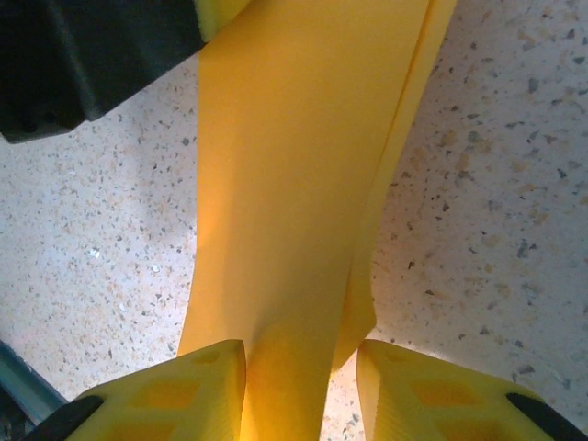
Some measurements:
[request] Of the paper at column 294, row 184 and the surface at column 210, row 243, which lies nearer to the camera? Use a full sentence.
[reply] In this photo, of the paper at column 294, row 184 and the surface at column 210, row 243, the one closer to the camera is the paper at column 294, row 184.
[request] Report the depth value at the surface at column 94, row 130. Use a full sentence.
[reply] The camera sees the surface at column 94, row 130 at a depth of 180 millimetres.
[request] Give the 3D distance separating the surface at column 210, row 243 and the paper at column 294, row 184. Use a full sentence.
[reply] The distance of the surface at column 210, row 243 from the paper at column 294, row 184 is about 48 millimetres.
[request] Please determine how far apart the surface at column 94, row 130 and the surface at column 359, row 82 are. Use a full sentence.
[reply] The distance from the surface at column 94, row 130 to the surface at column 359, row 82 is 146 millimetres.
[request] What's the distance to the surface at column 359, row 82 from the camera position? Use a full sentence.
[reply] The z-distance from the camera to the surface at column 359, row 82 is 95 millimetres.
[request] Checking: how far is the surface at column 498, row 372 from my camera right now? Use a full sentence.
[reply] The surface at column 498, row 372 is at a depth of 94 millimetres.
